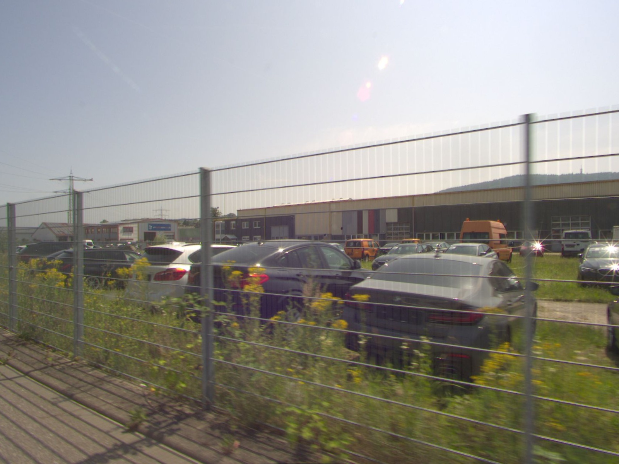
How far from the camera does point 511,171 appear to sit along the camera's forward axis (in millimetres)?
2068

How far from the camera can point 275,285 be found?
2.94m

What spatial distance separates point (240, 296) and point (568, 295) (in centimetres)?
1100

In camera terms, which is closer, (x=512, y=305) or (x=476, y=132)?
(x=476, y=132)

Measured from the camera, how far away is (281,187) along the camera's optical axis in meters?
2.89

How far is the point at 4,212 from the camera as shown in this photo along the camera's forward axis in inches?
252

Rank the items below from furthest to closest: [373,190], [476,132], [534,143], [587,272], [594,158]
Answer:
1. [587,272]
2. [373,190]
3. [476,132]
4. [534,143]
5. [594,158]

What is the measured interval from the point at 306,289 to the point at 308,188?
2.03 m

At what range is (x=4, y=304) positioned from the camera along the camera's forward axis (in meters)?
6.60

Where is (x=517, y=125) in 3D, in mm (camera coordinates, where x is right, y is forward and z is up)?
(1098, 2040, 541)

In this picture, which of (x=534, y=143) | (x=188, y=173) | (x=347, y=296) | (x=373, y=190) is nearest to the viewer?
(x=534, y=143)

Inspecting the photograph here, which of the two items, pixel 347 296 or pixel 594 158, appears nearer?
pixel 594 158

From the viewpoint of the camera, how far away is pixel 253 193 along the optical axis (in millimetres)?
2968

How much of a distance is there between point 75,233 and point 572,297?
490 inches

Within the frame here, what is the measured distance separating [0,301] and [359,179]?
7.40 meters

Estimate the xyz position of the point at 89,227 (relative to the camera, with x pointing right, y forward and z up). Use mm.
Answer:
(-2642, 4518, 56)

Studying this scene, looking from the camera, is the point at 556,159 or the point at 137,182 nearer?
the point at 556,159

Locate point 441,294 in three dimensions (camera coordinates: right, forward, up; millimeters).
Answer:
(1354, 3925, -624)

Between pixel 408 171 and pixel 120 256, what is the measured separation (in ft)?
10.7

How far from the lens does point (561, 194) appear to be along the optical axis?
6.60ft

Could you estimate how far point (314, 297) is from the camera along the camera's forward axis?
15.1 ft

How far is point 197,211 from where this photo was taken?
3.38 metres

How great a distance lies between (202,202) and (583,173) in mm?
2712
